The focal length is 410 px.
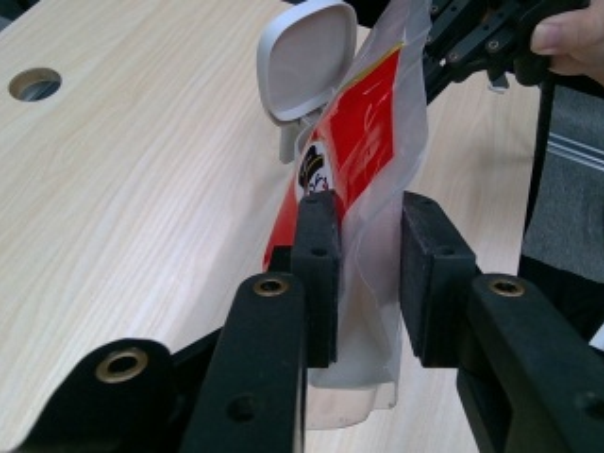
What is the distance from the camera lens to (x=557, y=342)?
5.9 centimetres

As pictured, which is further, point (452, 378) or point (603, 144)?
point (603, 144)

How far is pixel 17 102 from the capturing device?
433 mm

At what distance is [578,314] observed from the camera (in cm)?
39.9

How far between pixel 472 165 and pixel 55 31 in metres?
0.49

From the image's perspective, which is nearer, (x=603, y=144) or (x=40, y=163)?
(x=40, y=163)

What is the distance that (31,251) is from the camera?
355mm

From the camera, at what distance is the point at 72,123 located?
0.42m

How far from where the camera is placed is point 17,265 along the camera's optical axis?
0.35m

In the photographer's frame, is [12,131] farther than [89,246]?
Yes

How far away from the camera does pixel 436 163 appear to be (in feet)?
1.35

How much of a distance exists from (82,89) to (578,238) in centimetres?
120.1

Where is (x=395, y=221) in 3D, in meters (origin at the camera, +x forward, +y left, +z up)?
(0.099, -0.023, 0.001)

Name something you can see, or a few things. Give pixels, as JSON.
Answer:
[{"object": "transparent film", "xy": [367, 159]}]

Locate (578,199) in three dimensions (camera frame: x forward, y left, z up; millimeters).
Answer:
(1142, -819, 81)

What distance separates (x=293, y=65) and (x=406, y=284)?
20.8cm

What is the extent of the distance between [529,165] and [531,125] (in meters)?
0.06

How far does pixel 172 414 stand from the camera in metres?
0.06
